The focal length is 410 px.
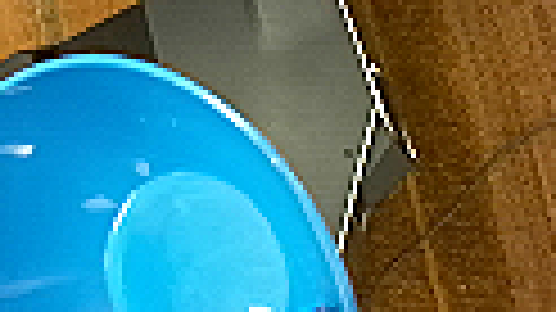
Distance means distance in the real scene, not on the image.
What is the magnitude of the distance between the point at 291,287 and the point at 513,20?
63.8 cm

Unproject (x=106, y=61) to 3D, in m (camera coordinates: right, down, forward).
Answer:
(-0.064, -0.035, 0.148)

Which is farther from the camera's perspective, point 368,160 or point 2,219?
point 368,160

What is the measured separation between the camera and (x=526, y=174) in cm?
63.7

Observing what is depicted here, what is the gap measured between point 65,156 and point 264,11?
1.048 feet

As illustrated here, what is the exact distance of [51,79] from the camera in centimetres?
14.5

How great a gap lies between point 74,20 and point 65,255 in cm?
81.1

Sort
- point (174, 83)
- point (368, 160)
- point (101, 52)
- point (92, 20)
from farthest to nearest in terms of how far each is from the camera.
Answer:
point (92, 20), point (101, 52), point (368, 160), point (174, 83)

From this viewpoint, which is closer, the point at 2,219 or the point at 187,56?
the point at 2,219

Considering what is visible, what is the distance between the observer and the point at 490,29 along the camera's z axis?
638 mm

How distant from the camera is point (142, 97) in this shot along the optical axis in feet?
0.52

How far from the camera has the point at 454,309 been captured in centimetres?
67.4

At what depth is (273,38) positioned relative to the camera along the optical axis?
17.28 inches

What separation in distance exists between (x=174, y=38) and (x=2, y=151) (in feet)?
1.14

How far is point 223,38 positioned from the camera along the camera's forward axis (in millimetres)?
456

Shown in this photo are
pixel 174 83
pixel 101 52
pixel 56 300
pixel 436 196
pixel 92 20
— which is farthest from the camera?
pixel 92 20

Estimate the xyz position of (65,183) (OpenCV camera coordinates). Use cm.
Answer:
(-9.6, 1.2, 18.2)

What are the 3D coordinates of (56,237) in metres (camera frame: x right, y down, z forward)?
(-0.101, 0.037, 0.183)

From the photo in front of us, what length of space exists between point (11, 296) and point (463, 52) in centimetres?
66.4

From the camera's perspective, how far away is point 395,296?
0.70 m

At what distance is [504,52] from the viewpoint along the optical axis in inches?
24.99

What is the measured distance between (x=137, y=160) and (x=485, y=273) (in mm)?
637

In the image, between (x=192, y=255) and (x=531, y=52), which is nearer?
(x=192, y=255)
